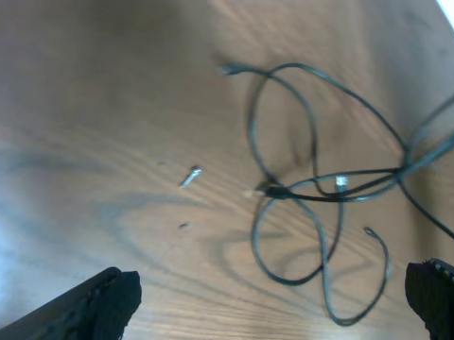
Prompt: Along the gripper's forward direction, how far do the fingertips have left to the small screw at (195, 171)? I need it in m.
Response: 0.20 m

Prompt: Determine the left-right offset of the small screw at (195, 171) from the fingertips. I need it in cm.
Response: left: 7 cm

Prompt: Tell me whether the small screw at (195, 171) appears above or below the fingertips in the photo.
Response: above

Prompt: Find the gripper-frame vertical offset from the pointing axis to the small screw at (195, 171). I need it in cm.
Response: down: 6 cm

